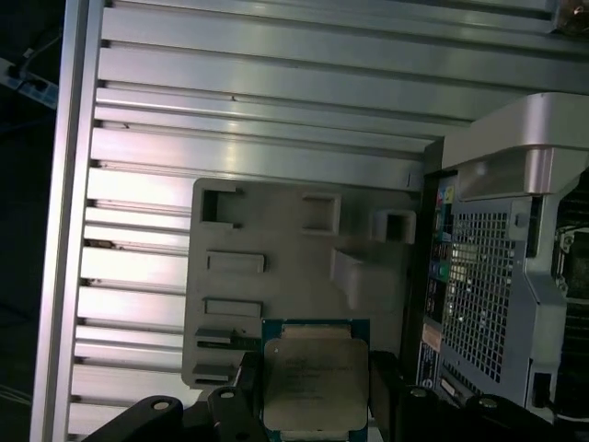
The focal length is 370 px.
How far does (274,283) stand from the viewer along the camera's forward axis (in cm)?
36.1

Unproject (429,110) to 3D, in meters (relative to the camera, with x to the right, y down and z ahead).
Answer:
(0.138, -0.117, 0.368)

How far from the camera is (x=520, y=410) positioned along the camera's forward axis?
3.99 inches

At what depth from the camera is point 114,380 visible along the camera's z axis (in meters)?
0.367

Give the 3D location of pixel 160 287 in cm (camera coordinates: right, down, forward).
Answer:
(-13.3, 6.1, 36.4)

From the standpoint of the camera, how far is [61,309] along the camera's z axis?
363 mm

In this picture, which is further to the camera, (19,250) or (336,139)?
(19,250)

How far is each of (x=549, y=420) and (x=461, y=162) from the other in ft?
0.579

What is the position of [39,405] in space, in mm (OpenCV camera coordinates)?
(-254, 179, 361)

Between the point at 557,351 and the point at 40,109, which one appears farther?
the point at 40,109

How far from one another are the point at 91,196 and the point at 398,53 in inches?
13.38

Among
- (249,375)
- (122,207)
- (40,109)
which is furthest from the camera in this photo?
(40,109)

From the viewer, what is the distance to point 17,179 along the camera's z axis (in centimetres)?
114.8

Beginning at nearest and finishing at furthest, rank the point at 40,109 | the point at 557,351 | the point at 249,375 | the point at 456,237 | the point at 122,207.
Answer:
the point at 249,375, the point at 557,351, the point at 456,237, the point at 122,207, the point at 40,109

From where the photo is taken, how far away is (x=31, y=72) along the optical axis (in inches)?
44.89

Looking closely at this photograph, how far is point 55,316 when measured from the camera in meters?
0.361

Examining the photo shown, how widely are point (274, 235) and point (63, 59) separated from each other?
272 mm

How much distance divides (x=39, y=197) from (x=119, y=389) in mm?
1042

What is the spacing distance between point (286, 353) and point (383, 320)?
0.793ft

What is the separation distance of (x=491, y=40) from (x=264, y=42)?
23.2cm

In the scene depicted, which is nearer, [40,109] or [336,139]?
[336,139]

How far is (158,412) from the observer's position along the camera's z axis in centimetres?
9.7

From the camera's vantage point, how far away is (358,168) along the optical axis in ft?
1.203
